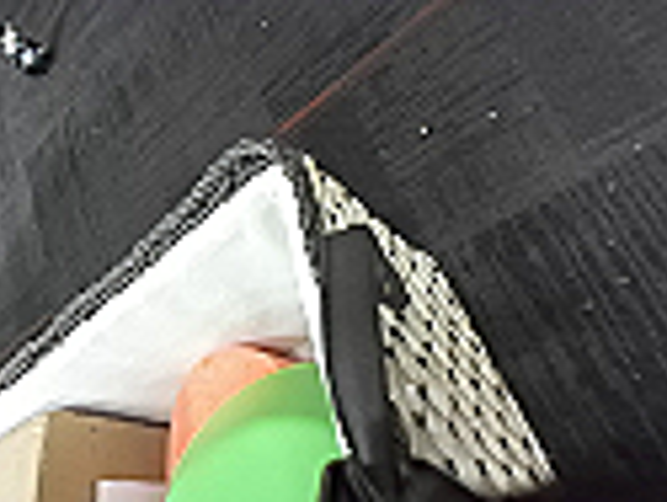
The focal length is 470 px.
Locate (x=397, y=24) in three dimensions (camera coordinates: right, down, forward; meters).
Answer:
(0.072, -0.260, 0.543)

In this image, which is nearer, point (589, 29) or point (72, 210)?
point (589, 29)

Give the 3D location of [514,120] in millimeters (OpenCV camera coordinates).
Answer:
(176, -128, 473)

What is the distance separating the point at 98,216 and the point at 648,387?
83.7cm

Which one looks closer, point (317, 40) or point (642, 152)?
point (642, 152)

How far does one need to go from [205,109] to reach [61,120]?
44.1 cm

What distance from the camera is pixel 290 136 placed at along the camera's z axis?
2.017ft

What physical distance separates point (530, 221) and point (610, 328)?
0.374 feet

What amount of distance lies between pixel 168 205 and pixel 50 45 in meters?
0.574

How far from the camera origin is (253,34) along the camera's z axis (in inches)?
26.06

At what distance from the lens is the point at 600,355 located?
0.421m

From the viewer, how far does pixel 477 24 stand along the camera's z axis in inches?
19.56

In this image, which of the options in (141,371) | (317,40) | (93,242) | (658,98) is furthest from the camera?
(93,242)

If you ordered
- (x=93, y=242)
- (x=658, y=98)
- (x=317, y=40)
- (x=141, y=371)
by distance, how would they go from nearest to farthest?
(x=141, y=371) < (x=658, y=98) < (x=317, y=40) < (x=93, y=242)

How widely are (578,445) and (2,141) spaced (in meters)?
1.289

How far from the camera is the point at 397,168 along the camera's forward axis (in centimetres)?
53.3

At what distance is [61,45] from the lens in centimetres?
94.9

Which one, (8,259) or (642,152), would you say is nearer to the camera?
(642,152)

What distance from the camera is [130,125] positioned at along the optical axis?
803 millimetres

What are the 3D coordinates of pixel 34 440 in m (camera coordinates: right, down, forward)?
(-0.212, 0.135, 0.310)

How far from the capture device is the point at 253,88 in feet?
2.149

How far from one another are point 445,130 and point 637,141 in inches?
6.64

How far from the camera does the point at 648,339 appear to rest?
406 millimetres
